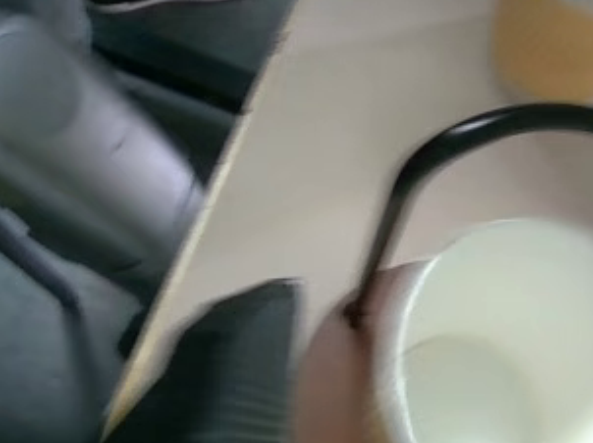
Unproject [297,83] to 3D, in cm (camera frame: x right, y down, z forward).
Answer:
(0.1, -5.3, 30.1)

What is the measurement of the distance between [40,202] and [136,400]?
36.1 cm

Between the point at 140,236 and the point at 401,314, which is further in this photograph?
the point at 140,236

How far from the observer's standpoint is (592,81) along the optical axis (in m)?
0.282

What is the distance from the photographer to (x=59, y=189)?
419 mm

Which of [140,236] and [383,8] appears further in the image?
[140,236]

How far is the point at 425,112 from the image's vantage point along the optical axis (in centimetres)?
29.9

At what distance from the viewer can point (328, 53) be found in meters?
0.307

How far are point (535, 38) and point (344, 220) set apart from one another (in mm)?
95

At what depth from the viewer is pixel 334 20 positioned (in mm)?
313

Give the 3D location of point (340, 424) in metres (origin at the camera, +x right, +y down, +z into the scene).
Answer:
(0.014, 0.063, 0.242)

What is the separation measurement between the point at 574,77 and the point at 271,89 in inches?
4.51

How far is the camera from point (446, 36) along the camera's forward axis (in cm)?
31.3

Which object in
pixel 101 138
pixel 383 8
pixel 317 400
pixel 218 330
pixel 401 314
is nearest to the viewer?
pixel 218 330

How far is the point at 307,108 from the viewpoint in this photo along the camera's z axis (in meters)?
0.296

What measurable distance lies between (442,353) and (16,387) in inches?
32.36

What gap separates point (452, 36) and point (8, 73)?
21.3 centimetres

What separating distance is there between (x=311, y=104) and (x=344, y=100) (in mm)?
13

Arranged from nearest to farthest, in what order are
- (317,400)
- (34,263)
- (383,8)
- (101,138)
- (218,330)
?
1. (218,330)
2. (317,400)
3. (383,8)
4. (101,138)
5. (34,263)

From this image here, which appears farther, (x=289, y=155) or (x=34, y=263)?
(x=34, y=263)

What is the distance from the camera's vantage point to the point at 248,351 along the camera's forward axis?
84mm

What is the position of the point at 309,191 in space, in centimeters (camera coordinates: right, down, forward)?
(0.5, -1.1, 28.3)

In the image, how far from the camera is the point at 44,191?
16.37 inches
